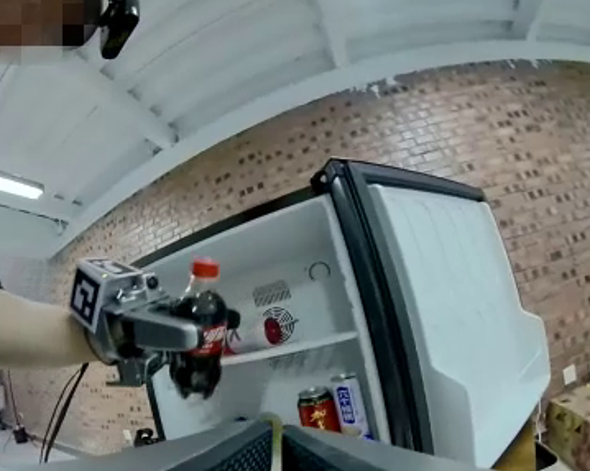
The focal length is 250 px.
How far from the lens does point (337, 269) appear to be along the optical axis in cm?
55.8

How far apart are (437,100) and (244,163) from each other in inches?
55.80

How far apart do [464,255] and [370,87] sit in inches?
68.97

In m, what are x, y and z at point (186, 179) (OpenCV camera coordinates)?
(-0.877, -0.486, 1.984)

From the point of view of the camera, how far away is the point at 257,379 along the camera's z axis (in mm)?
531

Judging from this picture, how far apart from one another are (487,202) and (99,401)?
318.7 centimetres

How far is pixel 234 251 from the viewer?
0.482m

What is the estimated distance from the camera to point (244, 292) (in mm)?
614

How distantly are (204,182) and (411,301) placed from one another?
189.5 centimetres

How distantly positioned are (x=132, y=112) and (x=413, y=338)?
93.64 inches

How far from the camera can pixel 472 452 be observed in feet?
0.611

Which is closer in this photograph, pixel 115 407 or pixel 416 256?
pixel 416 256

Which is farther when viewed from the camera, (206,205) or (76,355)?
(206,205)

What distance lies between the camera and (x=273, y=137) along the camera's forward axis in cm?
183.7

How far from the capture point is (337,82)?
1829 mm

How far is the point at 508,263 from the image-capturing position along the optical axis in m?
0.504

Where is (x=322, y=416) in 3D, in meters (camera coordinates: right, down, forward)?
(0.053, 0.310, 0.353)

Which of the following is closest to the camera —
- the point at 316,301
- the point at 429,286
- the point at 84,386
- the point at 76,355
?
the point at 76,355

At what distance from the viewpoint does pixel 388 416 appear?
0.818 feet

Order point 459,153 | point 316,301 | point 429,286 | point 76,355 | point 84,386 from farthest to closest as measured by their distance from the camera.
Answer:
point 84,386, point 459,153, point 316,301, point 429,286, point 76,355

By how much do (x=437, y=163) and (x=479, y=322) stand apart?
1.356 meters

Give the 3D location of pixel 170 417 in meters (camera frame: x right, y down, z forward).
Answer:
(-0.252, 0.349, 0.366)

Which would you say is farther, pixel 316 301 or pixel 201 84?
pixel 201 84
